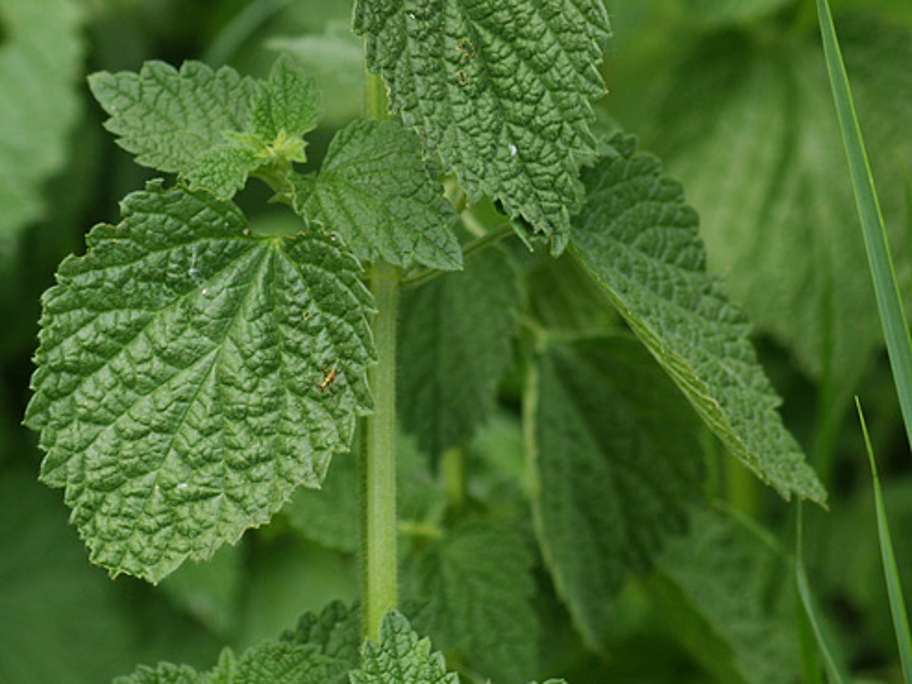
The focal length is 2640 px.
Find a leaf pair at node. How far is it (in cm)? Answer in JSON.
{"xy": [272, 143], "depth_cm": 41.6}
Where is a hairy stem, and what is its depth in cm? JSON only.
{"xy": [383, 389], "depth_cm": 41.2}
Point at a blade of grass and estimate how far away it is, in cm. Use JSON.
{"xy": [890, 568], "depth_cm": 42.9}
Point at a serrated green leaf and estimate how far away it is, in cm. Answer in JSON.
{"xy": [487, 23], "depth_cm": 40.2}
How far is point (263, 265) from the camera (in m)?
0.402
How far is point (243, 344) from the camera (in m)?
0.395
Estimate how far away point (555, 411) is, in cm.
49.3
